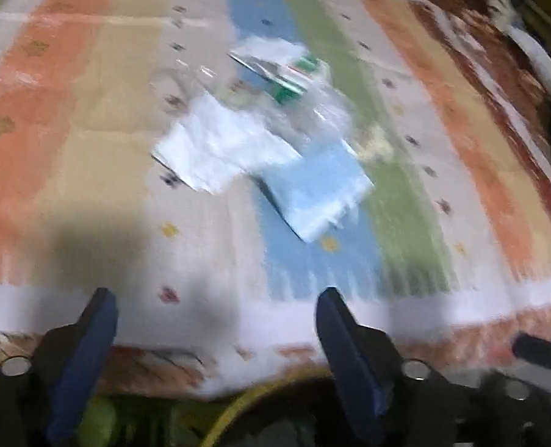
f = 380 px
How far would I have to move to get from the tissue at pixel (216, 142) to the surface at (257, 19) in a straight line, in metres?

0.344

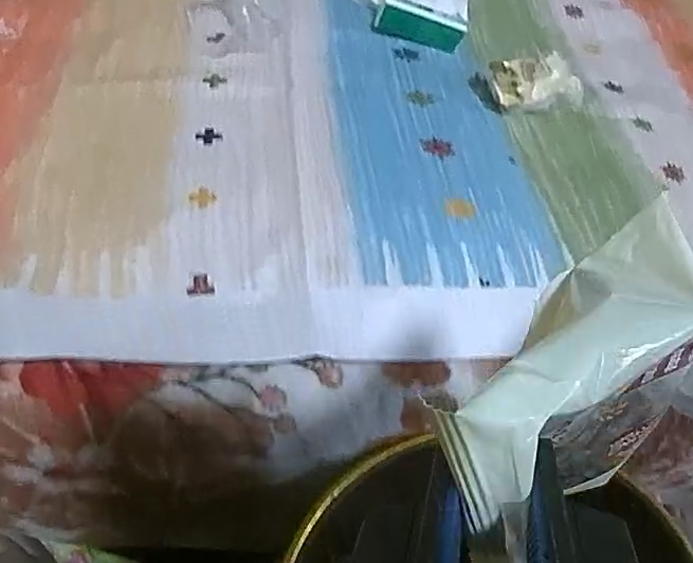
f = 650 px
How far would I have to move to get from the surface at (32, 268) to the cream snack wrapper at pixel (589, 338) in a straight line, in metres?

0.280

